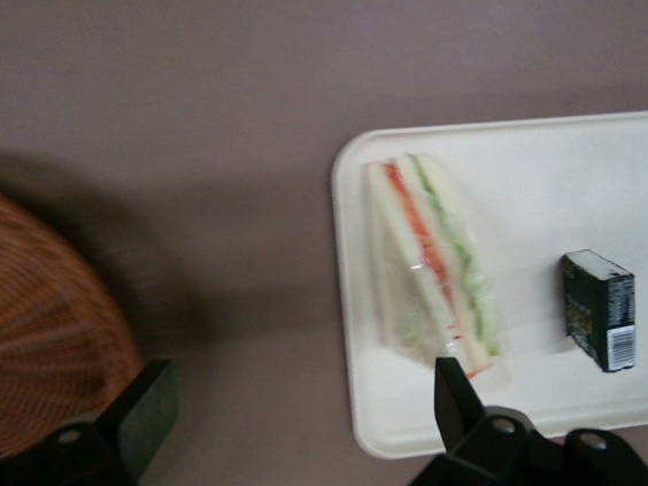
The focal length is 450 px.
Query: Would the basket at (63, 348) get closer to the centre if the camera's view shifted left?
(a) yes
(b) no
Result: a
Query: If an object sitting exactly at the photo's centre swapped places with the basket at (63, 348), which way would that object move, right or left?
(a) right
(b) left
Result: b
